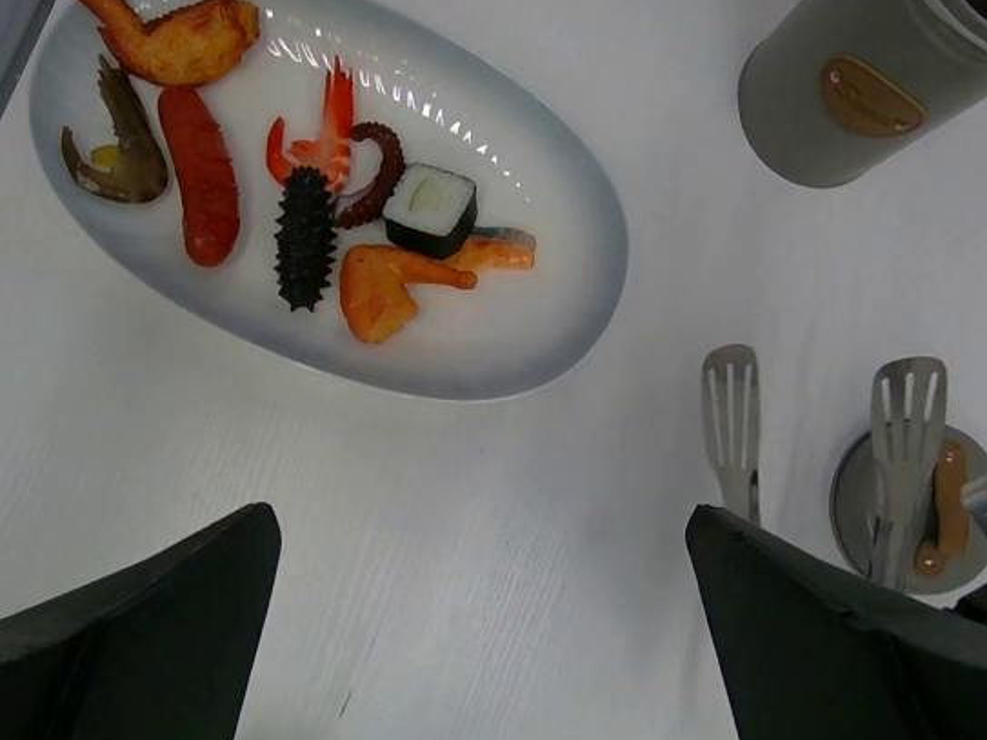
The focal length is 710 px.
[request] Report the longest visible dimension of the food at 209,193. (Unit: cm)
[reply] 9.3
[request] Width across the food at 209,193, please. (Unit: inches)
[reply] 1.0
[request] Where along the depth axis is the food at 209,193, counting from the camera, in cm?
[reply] 35.6
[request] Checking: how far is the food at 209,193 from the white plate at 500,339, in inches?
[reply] 6.6
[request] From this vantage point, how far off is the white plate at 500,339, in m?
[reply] 0.398
